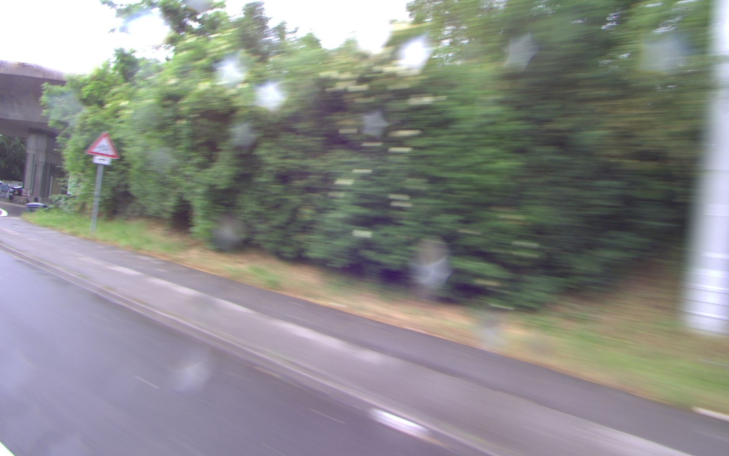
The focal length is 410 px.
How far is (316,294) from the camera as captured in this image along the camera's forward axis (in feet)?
25.1

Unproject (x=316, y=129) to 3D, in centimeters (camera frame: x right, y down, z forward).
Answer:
(-91, -179, 782)

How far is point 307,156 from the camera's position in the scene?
8143 millimetres

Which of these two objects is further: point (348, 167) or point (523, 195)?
point (348, 167)

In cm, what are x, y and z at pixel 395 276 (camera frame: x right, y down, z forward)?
(62, 91, 817)

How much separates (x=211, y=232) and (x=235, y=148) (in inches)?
95.3

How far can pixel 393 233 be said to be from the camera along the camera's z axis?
691 cm

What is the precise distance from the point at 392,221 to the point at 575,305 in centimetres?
320

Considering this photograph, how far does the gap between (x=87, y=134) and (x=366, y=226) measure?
1187 cm

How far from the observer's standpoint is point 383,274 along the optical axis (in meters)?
8.14

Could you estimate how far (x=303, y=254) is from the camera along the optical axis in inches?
382

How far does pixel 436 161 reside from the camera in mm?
6170

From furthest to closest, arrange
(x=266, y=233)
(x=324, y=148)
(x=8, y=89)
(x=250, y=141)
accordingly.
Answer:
(x=8, y=89) → (x=266, y=233) → (x=250, y=141) → (x=324, y=148)

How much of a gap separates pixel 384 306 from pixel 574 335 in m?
2.92

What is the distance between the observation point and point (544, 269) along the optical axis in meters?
7.37

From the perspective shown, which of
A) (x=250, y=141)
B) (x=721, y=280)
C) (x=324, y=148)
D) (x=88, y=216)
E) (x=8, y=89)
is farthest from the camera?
(x=8, y=89)

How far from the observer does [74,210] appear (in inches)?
694

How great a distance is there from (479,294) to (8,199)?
41.9m

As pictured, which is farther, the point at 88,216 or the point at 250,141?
the point at 88,216

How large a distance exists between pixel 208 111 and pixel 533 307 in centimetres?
740

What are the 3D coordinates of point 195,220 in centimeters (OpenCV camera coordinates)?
(-491, -22, 1186)

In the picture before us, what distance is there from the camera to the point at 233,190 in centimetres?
960

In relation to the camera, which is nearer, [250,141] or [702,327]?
[702,327]
